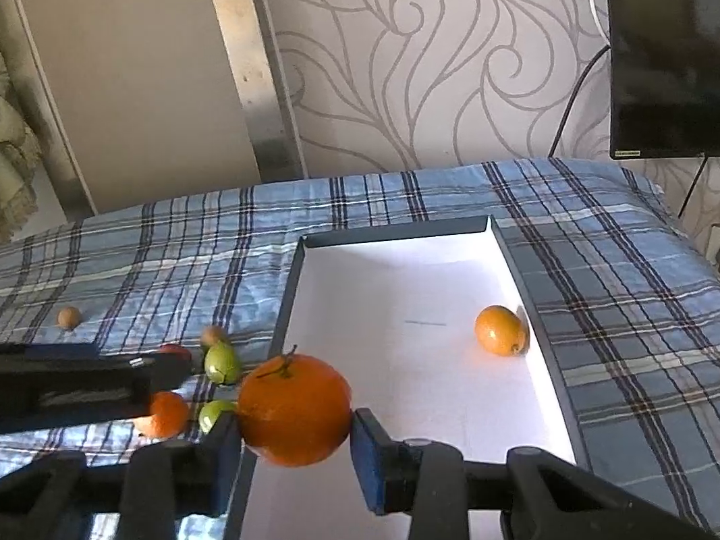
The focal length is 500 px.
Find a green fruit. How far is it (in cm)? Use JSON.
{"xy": [222, 364], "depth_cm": 36.0}
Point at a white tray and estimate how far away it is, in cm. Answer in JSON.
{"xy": [386, 303], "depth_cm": 39.8}
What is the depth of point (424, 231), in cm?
42.4
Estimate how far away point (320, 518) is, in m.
0.25
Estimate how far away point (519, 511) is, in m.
0.07
